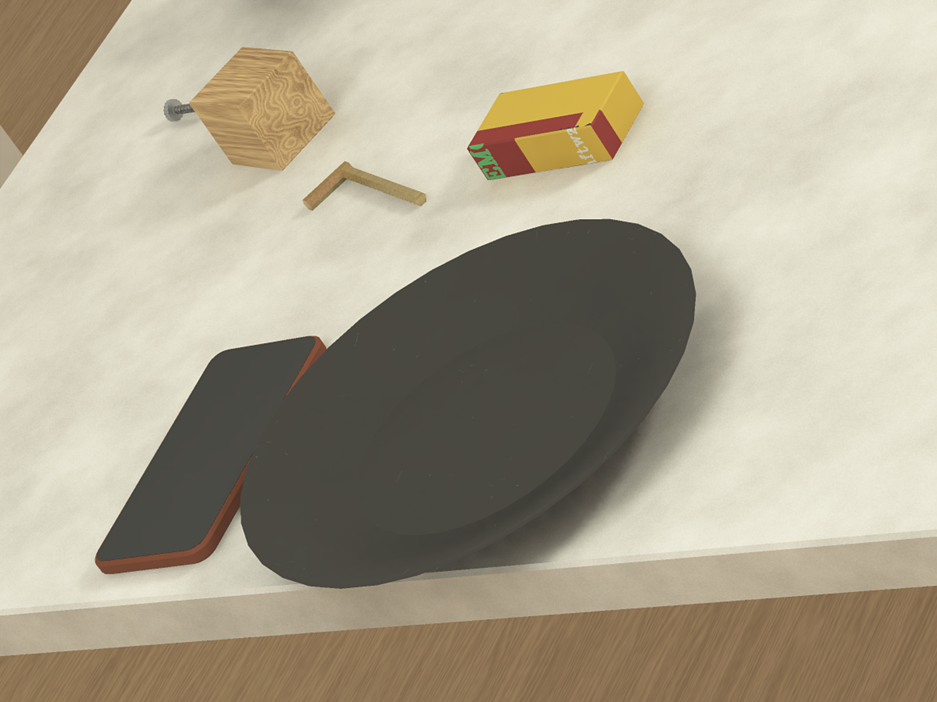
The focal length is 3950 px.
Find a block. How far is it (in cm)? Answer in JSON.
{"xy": [262, 108], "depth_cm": 198.6}
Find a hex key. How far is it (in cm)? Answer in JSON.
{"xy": [363, 179], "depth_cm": 193.5}
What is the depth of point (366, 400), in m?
1.771
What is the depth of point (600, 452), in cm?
162.8
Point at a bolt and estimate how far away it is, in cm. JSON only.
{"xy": [176, 110], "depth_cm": 209.8}
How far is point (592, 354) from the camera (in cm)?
171.2
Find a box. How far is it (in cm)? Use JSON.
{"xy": [556, 125], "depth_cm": 184.2}
